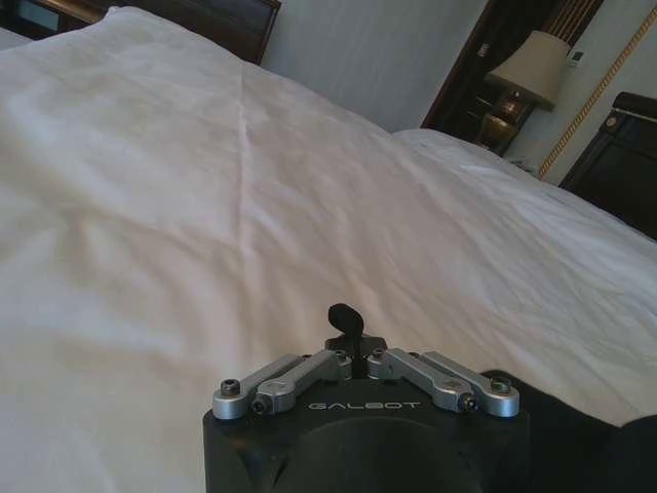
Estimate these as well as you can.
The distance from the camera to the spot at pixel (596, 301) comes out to 67 cm.
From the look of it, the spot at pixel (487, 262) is 58 cm from the camera.
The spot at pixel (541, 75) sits 218 cm from the camera.
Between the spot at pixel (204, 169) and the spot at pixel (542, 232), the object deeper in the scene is the spot at pixel (542, 232).
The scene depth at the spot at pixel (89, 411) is 15 cm.
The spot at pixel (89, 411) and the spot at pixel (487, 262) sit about 54 cm from each other.
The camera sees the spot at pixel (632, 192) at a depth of 183 cm.
